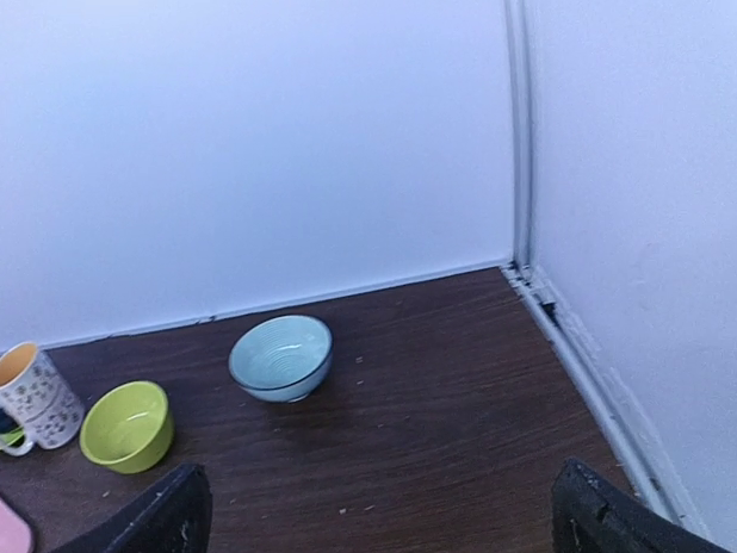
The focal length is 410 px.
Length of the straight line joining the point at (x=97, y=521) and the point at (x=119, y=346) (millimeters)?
Close to 314 millimeters.

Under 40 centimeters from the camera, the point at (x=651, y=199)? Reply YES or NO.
YES.

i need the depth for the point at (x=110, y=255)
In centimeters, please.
Roughly 54.1 centimeters.

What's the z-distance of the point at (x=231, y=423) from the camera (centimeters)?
Roughly 40.4 centimeters.

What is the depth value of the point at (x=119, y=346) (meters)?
That's 0.557 meters.

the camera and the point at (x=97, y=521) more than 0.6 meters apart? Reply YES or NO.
NO.

